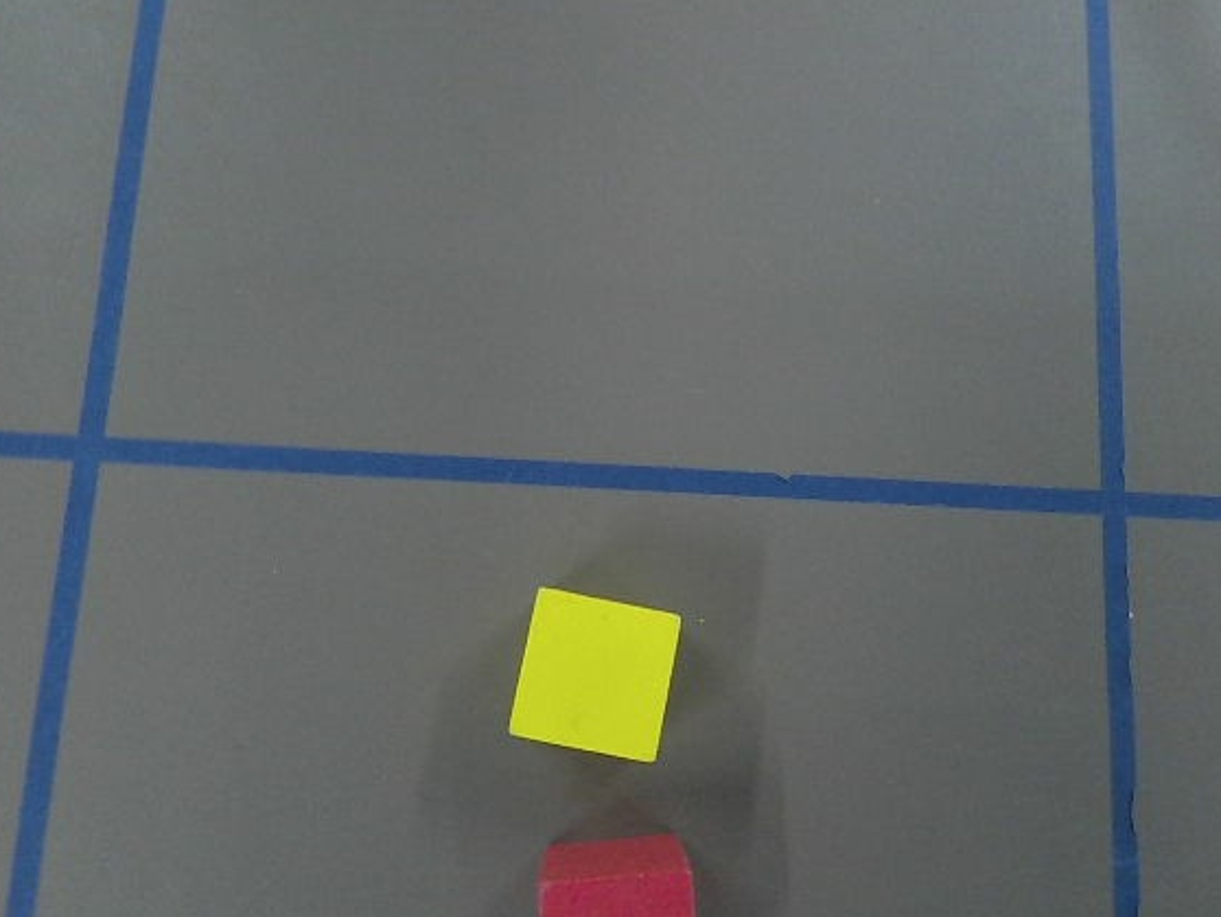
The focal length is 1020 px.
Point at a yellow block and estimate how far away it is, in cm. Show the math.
Pixel: (598, 657)
Edge pixels: (524, 660), (668, 689)
Size in pixels = √((668 - 524)² + (689 - 660)²) = 147 px
Actual size ≈ 5.1 cm
Distance from the camera = focal length · actual size / size in pixels = 1020 · 5.1 / 147 = 35.4 cm
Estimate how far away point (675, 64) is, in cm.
43.5
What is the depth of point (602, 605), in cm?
35.3
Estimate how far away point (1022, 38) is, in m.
0.44
